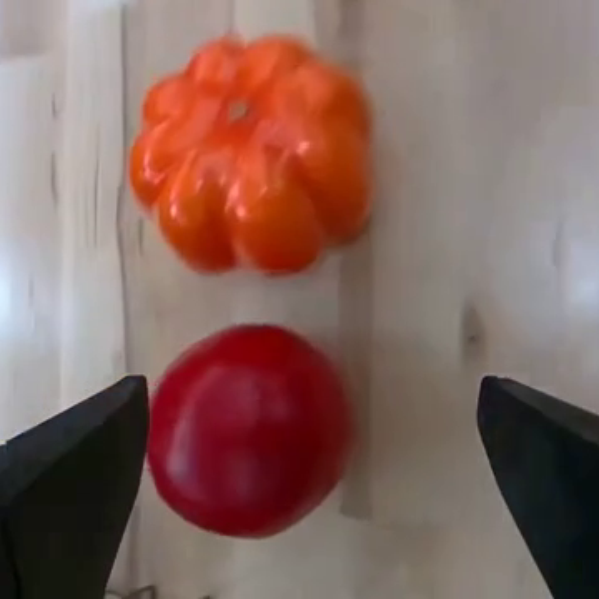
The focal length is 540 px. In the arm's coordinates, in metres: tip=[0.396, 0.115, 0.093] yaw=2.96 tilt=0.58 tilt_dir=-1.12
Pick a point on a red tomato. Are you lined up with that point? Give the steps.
Red tomato: at (248, 426)
Spot straight below the gripper: (390, 382)
Error right in the image ~ -0.034 m
Error up in the image ~ -0.011 m
Image right, in the arm's axes = (cos(yaw), sin(yaw)) = (cos(2.96), sin(2.96)) = (-0.984, 0.181)
Image up, in the arm's axes = (-sin(yaw), cos(yaw)) = (-0.181, -0.984)
Move = error right * image right + error up * image up = -0.034 * (-0.984, 0.181) + (-0.011) * (-0.181, -0.984) = (0.035, 0.005) m
New position = tip + move = (0.396, 0.115) + (0.035, 0.005) = (0.431, 0.120) m
Length of the move = sqrt(0.035**2 + 0.005**2) = 0.035 m
Lined up (within 0.02 m)? 0.035 >= 0.02, so no
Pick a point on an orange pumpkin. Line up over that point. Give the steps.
Orange pumpkin: at (250, 153)
Spot straight below the gripper: (390, 382)
Error right in the image ~ -0.027 m
Error up in the image ~ 0.066 m
Image right, in the arm's axes = (cos(yaw), sin(yaw)) = (cos(2.96), sin(2.96)) = (-0.984, 0.181)
Image up, in the arm's axes = (-sin(yaw), cos(yaw)) = (-0.181, -0.984)
Move = error right * image right + error up * image up = -0.027 * (-0.984, 0.181) + 0.066 * (-0.181, -0.984) = (0.015, -0.070) m
New position = tip + move = (0.396, 0.115) + (0.015, -0.070) = (0.411, 0.045) m
Length of the move = sqrt(0.015**2 + (-0.070)**2) = 0.072 m
Lined up before the move (within 0.02 m)? 0.072 >= 0.02, so no
